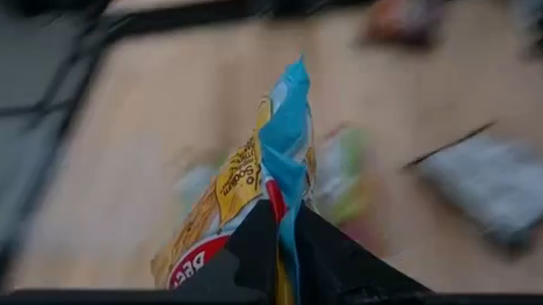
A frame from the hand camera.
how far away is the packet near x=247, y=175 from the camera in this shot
around 11.4 centimeters

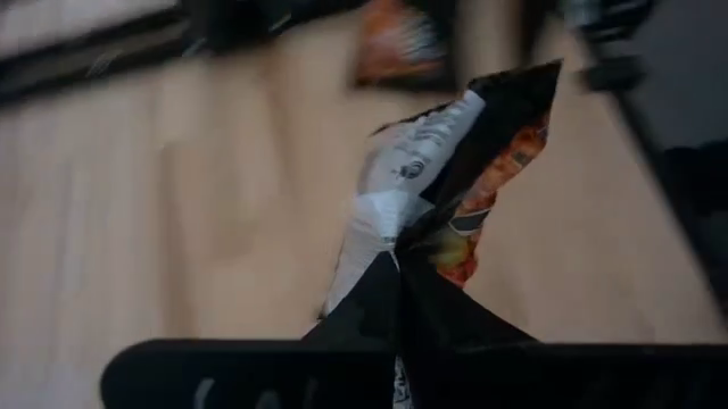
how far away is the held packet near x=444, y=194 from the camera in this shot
around 11.0 centimeters

